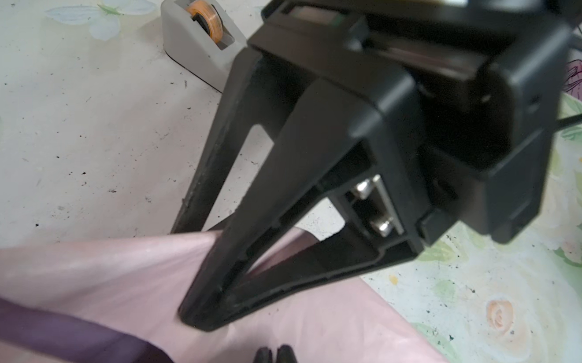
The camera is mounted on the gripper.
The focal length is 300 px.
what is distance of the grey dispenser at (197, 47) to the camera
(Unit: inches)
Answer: 11.9in.
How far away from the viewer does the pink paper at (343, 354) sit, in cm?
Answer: 9.7cm.
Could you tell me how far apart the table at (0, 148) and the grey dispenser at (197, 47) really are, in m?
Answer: 0.196m.
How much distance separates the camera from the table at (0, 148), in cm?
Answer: 24.9cm.
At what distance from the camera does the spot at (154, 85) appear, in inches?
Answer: 12.4in.
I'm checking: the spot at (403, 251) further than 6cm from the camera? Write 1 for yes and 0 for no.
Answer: 1
